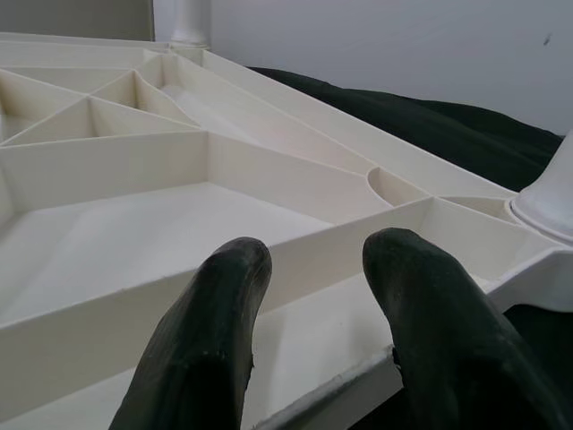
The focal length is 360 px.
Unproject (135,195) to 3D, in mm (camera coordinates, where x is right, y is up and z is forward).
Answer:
(-87, 9, 208)

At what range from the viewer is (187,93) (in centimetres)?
35.3

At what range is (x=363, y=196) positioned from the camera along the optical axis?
0.628 ft

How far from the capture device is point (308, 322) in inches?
5.60

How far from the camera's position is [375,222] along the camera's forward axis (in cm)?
15.5

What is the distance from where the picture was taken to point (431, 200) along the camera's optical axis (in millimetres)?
182

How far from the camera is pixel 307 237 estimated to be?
139 mm

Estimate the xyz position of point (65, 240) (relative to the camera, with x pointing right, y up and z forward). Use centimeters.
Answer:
(-10.3, -1.4, 16.9)

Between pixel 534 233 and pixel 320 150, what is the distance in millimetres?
126

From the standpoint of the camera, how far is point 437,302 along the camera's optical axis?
0.213ft

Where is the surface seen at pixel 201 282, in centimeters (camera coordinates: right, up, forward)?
(-1.6, -1.4, 7.0)

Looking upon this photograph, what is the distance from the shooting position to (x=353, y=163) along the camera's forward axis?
220 millimetres

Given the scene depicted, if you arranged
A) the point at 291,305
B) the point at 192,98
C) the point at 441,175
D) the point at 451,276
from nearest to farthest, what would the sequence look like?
the point at 451,276, the point at 291,305, the point at 441,175, the point at 192,98

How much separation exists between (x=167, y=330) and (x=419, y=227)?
146 mm

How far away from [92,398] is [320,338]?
7.6 centimetres

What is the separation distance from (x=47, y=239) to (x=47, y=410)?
8.8 cm

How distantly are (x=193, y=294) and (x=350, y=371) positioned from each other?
0.153ft

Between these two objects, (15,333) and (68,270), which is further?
(68,270)

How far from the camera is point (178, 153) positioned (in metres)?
0.212

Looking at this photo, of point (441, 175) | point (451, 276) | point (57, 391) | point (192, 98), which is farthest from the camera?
point (192, 98)

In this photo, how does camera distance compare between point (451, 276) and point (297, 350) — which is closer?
point (451, 276)

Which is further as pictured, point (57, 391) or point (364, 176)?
point (364, 176)

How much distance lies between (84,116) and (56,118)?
0.025m
